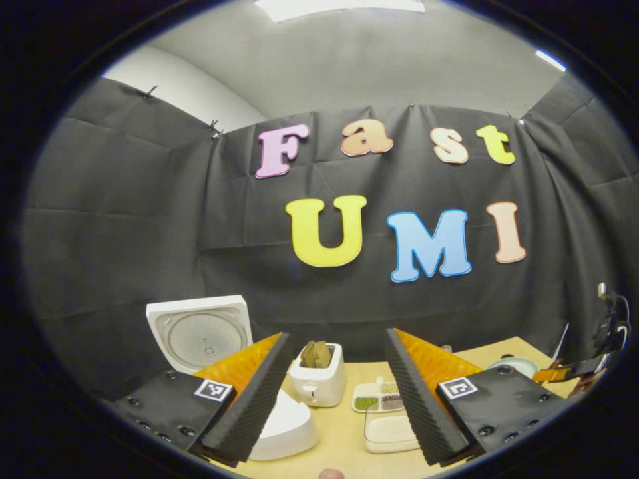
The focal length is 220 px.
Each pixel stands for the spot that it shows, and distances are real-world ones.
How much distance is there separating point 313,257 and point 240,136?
0.936 meters

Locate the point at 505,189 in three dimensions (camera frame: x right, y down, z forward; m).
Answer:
(0.886, -0.283, 0.699)

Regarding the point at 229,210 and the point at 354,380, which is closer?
the point at 354,380

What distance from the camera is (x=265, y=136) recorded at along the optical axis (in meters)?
1.039

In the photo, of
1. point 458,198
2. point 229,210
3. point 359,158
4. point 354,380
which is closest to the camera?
point 354,380

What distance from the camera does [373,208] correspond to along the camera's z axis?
86.8cm

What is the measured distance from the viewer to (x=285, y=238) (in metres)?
0.939

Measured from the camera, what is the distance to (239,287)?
3.136 feet

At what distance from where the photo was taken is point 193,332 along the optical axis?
0.401 metres

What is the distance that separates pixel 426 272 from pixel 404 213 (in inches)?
11.52

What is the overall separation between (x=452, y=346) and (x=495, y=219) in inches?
26.95

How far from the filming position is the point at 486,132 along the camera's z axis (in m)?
0.740

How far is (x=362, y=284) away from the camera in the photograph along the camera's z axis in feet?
2.775

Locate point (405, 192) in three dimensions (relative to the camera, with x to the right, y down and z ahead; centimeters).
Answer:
(36.7, -23.1, 83.8)

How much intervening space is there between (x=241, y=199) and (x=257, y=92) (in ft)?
6.576

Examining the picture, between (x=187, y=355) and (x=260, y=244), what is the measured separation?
65.5 cm

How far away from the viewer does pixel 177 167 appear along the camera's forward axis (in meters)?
0.902

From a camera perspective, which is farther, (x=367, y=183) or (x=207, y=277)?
(x=207, y=277)

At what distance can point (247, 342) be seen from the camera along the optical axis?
493 mm

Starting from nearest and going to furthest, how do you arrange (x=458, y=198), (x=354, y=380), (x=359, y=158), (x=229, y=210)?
(x=354, y=380), (x=458, y=198), (x=359, y=158), (x=229, y=210)

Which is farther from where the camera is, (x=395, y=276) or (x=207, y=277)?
(x=207, y=277)

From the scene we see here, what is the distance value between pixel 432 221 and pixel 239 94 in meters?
2.649

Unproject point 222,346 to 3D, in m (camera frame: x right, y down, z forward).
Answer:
(-0.261, 0.315, 0.451)
